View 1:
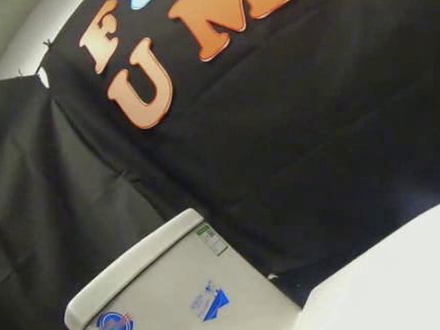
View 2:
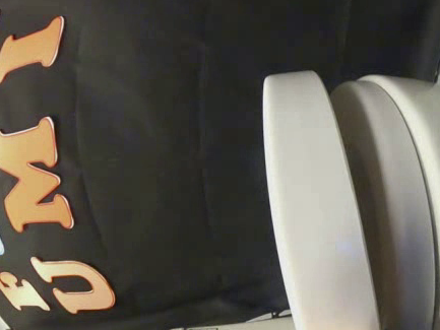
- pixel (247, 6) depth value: 892 millimetres
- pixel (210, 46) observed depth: 955 millimetres
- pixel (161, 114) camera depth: 1053 millimetres
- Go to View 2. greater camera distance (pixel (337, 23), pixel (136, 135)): Pixel (136, 135)
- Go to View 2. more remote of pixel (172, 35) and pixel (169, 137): Pixel (169, 137)
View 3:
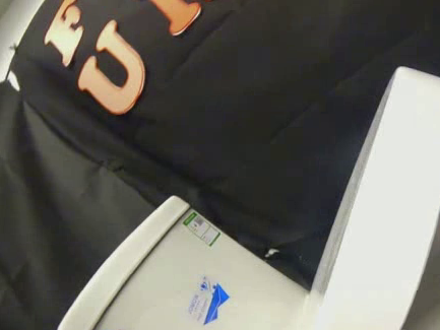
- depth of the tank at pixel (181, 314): 504 millimetres
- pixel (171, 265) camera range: 571 millimetres
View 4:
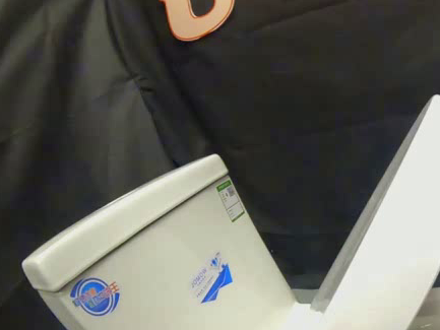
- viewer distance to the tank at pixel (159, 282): 439 millimetres
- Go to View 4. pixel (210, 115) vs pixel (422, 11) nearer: Pixel (422, 11)
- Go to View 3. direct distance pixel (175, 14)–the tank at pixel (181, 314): 1058 millimetres
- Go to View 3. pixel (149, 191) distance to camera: 1529 millimetres
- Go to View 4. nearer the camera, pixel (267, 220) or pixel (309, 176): Pixel (309, 176)
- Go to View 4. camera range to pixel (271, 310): 587 millimetres
